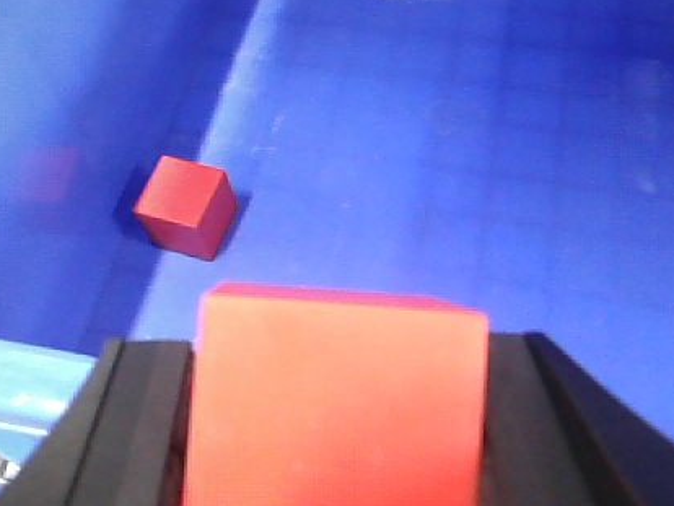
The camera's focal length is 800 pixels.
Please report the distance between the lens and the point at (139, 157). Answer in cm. 43.1 cm.
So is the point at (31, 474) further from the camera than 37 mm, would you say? Yes.
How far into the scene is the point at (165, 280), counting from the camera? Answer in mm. 413 mm.
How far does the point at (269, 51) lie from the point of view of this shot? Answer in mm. 489 mm.
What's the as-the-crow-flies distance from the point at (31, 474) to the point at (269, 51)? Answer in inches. 17.0 in.
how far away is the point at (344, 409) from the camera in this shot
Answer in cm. 9.4 cm.
